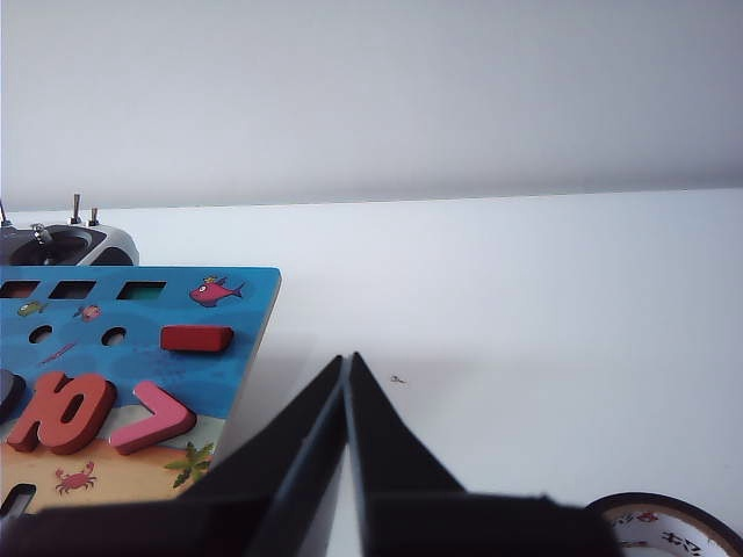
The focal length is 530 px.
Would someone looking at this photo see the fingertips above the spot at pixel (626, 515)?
Yes.
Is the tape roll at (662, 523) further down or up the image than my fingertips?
Down.
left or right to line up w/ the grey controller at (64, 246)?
Left.
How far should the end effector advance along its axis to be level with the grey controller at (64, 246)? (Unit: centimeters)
25 centimeters.
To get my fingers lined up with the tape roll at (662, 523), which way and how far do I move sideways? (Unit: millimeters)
Right 111 millimeters.
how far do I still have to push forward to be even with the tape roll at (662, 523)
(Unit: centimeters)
2 centimeters.
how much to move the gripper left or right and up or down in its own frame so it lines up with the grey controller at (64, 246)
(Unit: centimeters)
Left 22 centimeters / down 6 centimeters.
